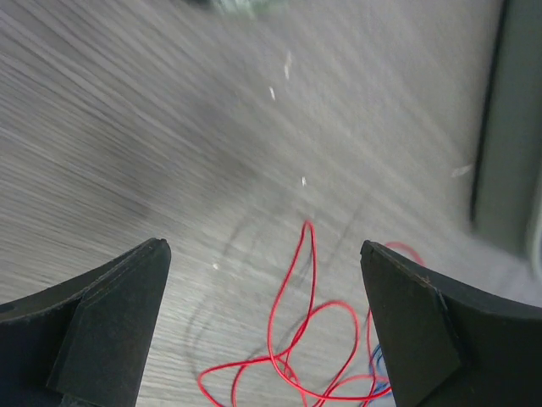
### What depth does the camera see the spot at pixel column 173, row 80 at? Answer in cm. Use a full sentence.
The spot at pixel column 173, row 80 is at a depth of 15.5 centimeters.

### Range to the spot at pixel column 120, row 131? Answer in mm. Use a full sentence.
Measured from the camera, the spot at pixel column 120, row 131 is 150 millimeters away.

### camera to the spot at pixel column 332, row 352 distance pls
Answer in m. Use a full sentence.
The distance between the lens and the spot at pixel column 332, row 352 is 0.259 meters.

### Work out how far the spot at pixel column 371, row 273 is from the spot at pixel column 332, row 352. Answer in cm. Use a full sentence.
The distance of the spot at pixel column 371, row 273 from the spot at pixel column 332, row 352 is about 15.4 centimeters.

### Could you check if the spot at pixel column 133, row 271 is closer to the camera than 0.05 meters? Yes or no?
No.

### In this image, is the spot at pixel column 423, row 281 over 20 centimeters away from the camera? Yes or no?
No.

